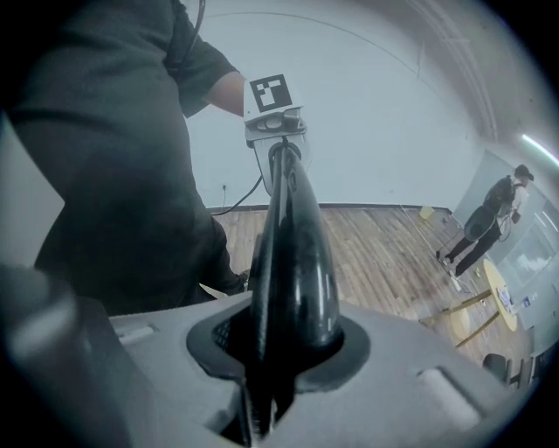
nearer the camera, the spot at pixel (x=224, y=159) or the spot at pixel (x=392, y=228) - the spot at pixel (x=224, y=159)
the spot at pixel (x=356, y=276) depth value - 1.0 m
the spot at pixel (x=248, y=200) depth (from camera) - 1.6 m
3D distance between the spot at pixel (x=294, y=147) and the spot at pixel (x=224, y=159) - 1.3 m
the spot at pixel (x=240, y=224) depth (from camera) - 1.5 m
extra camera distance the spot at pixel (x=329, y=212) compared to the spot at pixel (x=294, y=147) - 1.5 m
